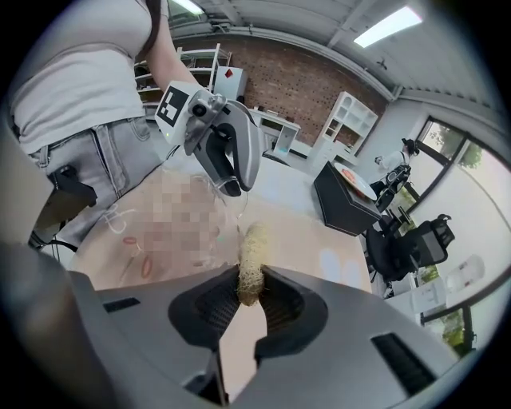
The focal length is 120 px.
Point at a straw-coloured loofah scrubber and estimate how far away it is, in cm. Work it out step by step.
Location: (254, 248)
Edge pixels: (239, 263), (261, 264)
Span in pixels = sqrt((261 - 239)^2 + (264 - 263)^2) = 22 px
Real span: about 2.0 cm
Depth = focal length * real span / span in pixels = 120 * 2.0 / 22 = 10.9 cm
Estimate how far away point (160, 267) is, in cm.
13.5
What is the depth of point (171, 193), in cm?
22.2
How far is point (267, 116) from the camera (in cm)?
220.8
